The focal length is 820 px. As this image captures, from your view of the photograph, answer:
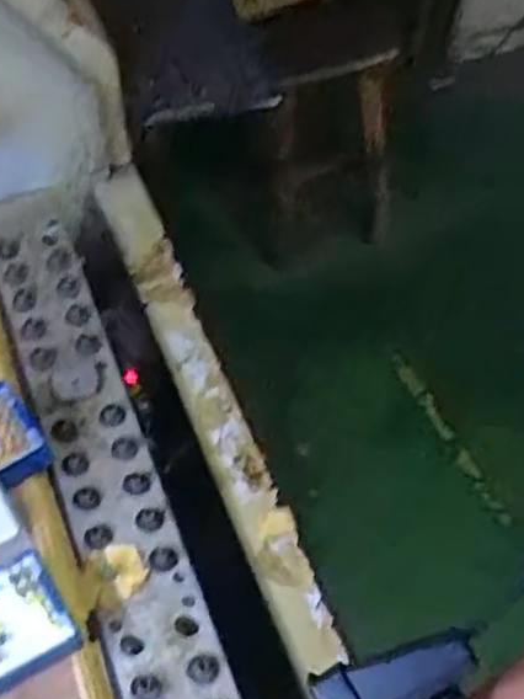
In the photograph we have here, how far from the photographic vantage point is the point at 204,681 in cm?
54.0

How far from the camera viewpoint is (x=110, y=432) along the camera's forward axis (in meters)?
0.665

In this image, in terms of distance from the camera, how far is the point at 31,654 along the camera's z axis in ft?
1.690

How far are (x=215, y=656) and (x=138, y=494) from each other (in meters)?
0.149

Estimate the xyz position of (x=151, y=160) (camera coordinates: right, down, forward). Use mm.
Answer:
(-271, -435, 2074)

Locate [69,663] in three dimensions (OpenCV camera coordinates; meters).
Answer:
(-0.132, 0.216, 0.531)

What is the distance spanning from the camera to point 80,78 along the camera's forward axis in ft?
2.877

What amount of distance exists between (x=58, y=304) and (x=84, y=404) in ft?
0.375

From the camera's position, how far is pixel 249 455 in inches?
28.37

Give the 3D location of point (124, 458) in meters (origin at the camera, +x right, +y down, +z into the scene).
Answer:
(-0.112, 0.089, 0.659)

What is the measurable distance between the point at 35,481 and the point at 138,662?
0.166m

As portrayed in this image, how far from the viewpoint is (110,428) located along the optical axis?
0.673 metres

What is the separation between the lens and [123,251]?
2.960ft

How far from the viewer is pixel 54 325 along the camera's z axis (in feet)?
2.431

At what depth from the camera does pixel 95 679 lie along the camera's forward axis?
1.748ft
